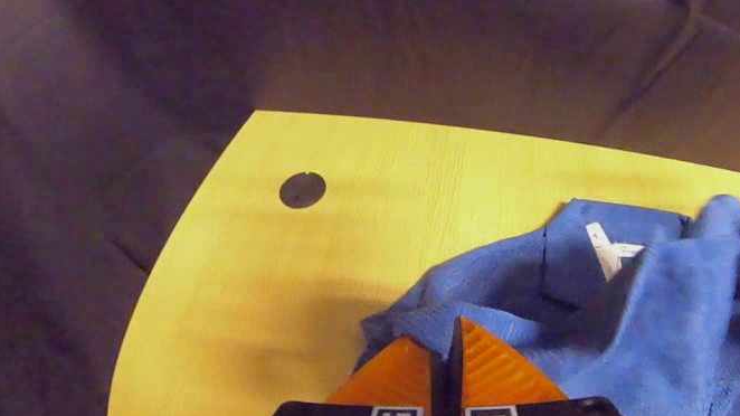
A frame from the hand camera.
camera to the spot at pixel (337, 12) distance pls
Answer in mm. Approximately 275 millimetres
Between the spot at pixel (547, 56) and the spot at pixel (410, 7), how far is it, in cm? Approximately 12.9 centimetres
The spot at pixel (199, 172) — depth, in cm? Approximately 58.1 centimetres
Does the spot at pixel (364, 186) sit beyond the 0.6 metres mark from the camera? No
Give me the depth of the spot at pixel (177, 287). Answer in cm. Approximately 36.2 centimetres
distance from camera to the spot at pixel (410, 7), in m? Approximately 0.251 metres
